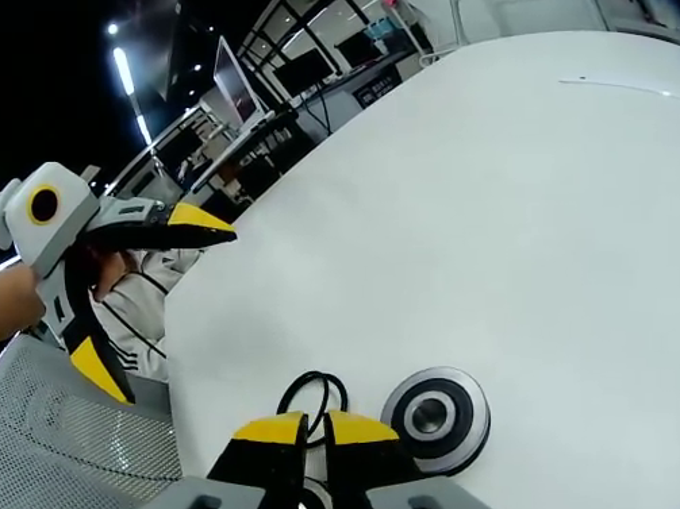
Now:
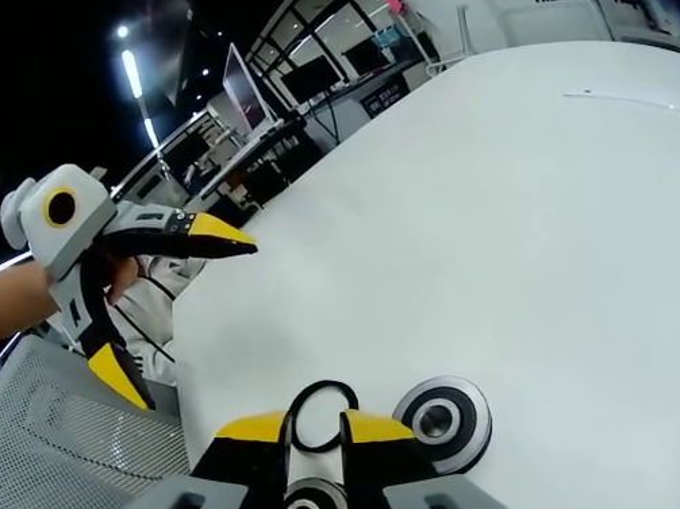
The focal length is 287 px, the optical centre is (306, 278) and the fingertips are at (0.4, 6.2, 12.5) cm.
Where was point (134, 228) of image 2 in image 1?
[117, 223]
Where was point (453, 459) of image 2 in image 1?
[449, 456]
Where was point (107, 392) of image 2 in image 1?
[91, 387]
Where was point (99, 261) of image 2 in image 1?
[84, 257]
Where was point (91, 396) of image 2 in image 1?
[82, 394]
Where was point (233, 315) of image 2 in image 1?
[222, 308]
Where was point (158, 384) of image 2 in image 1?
[150, 380]
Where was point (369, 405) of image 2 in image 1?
[357, 399]
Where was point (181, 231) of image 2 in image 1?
[161, 222]
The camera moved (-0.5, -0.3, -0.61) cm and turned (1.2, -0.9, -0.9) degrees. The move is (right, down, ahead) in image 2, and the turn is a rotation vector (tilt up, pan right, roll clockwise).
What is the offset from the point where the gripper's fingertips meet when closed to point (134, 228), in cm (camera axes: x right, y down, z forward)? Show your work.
Match in image 1: (117, 223)
Lens distortion: too large to triangulate
Depth: about 17.8 cm
Right of the camera: about -12.4 cm
Down from the camera: about -3.6 cm
From the fingertips = (right, down, depth) - fingertips = (-12.4, -3.6, 17.8) - (0.4, 6.2, 12.5) = (-12.8, -9.8, 5.3) cm
If I closed now, would that point be between the fingertips? no
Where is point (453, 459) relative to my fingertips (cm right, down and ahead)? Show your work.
Match in image 1: (449, 456)
Lens distortion: too large to triangulate
Depth: about 8.1 cm
Right of the camera: about 5.4 cm
Down from the camera: about 6.7 cm
From the fingertips = (right, down, depth) - fingertips = (5.4, 6.7, 8.1) - (0.4, 6.2, 12.5) = (5.0, 0.5, -4.4) cm
If I closed now, would that point be between the fingertips? no
